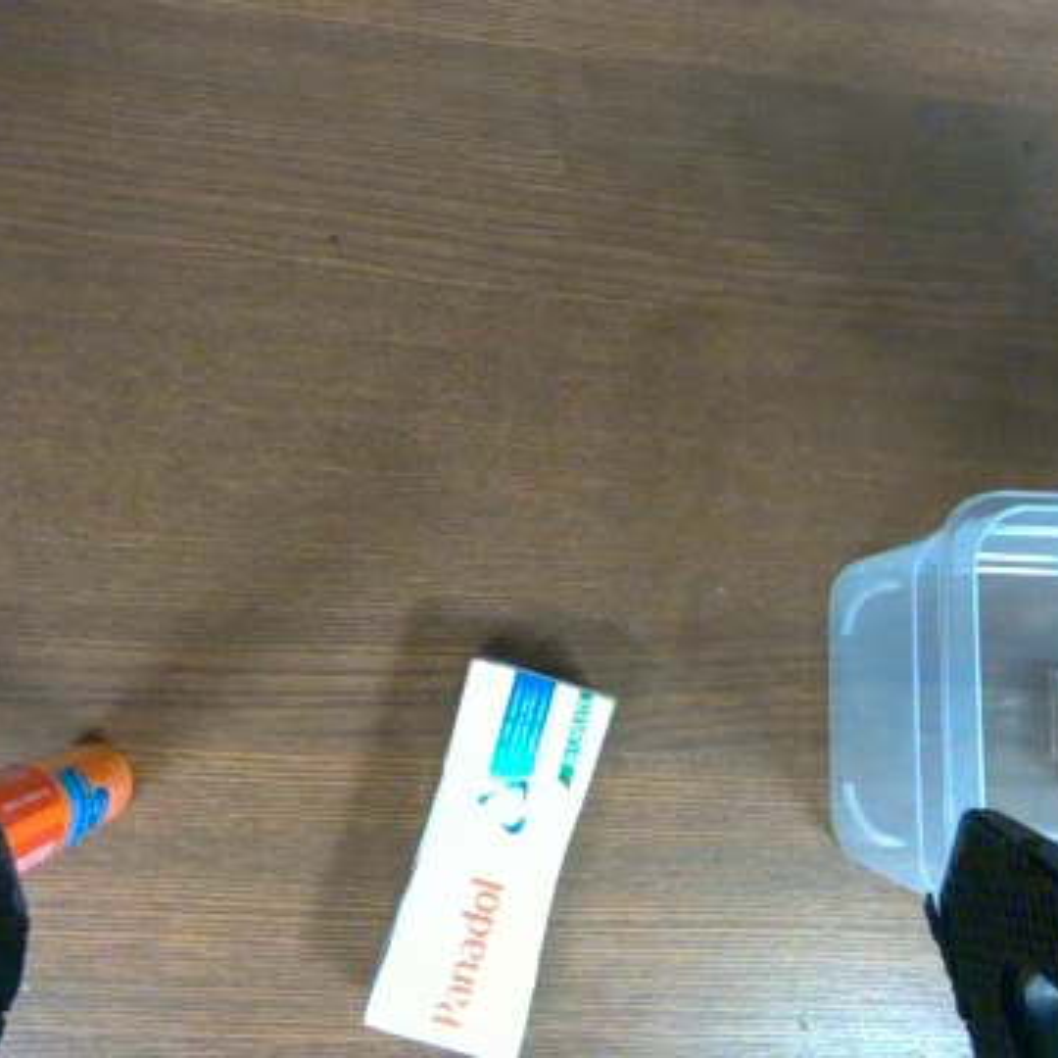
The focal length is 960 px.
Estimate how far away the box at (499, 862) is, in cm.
31.3
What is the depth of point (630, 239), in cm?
37.7
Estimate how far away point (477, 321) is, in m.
0.365
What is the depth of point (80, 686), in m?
0.328
